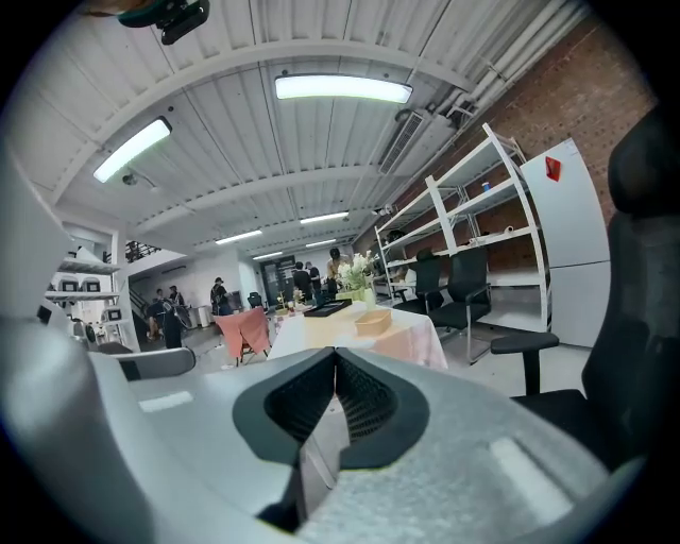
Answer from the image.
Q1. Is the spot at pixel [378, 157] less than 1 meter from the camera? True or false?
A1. false

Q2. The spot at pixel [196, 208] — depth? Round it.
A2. approx. 2.2 meters

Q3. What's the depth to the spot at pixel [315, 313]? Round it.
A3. approx. 1.0 meters

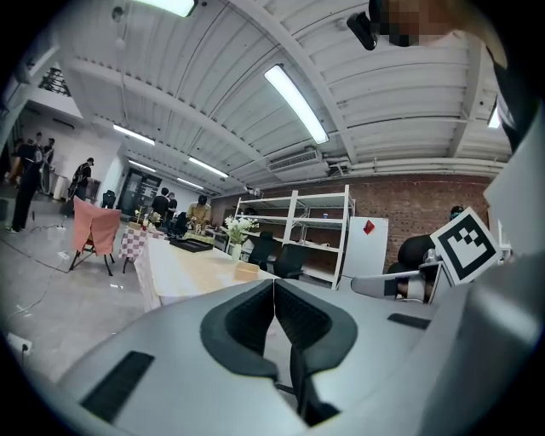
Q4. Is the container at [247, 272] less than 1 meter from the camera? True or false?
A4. true

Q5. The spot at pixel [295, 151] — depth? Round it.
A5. approx. 2.6 meters

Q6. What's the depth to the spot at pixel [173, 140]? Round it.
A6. approx. 2.7 meters

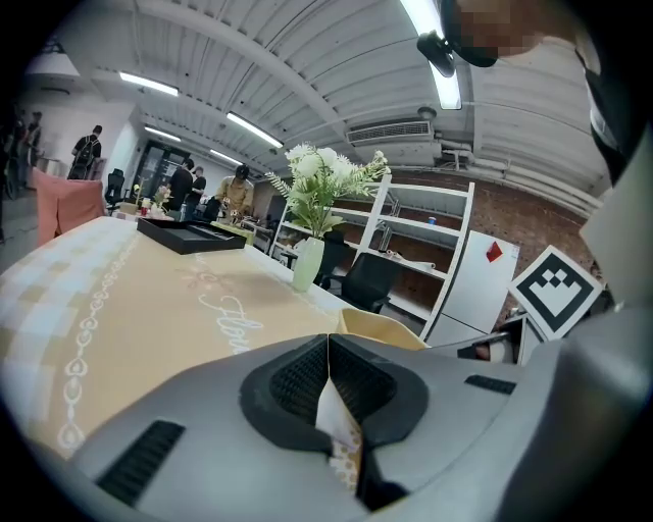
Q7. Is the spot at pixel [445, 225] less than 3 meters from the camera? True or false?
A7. true

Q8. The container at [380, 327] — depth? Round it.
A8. approx. 0.2 meters

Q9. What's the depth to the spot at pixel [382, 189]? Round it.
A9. approx. 1.7 meters

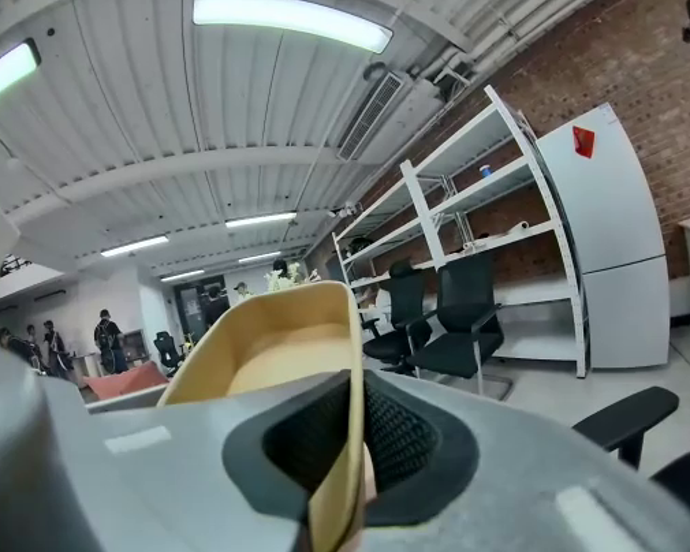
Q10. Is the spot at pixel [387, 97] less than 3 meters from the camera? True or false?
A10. true

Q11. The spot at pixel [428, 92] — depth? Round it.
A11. approx. 1.5 meters

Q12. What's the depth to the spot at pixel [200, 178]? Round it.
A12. approx. 2.3 meters

